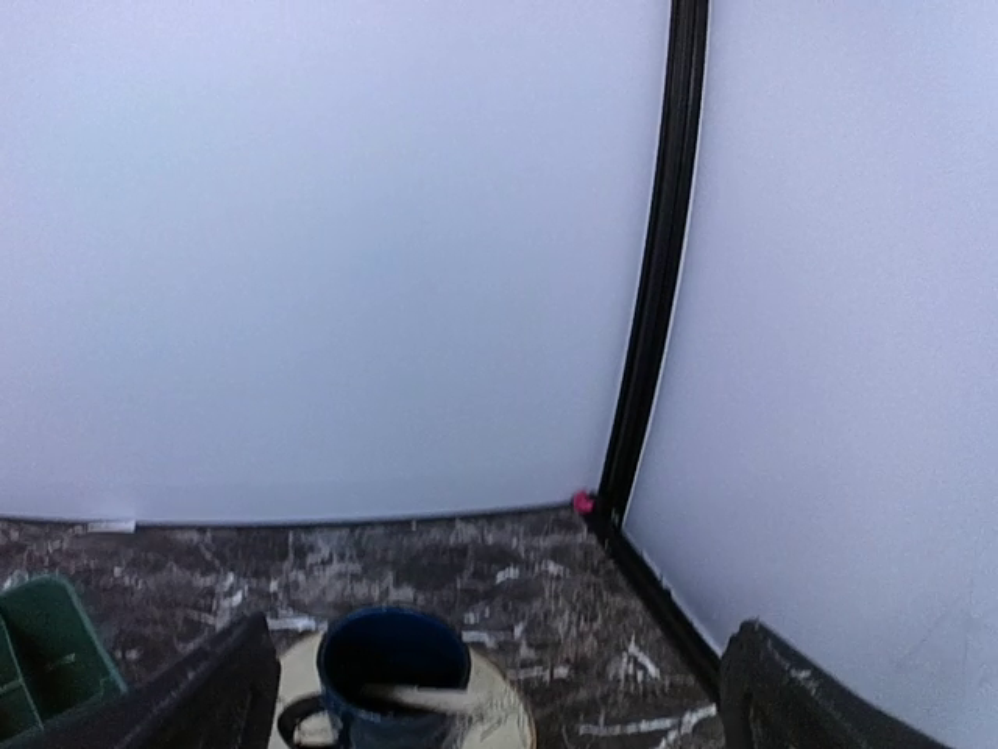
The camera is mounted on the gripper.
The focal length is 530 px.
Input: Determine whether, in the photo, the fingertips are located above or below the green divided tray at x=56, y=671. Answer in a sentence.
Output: In the photo, the fingertips are above the green divided tray at x=56, y=671.
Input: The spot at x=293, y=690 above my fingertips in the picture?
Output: No.
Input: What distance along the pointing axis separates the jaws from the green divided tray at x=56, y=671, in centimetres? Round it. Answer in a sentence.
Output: The gripper's remaining advance to be level with the green divided tray at x=56, y=671 is 3 cm.
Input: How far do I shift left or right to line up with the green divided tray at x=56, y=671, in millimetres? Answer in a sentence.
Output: Measured sideways from the fingers, the position of the green divided tray at x=56, y=671 is 294 mm left.
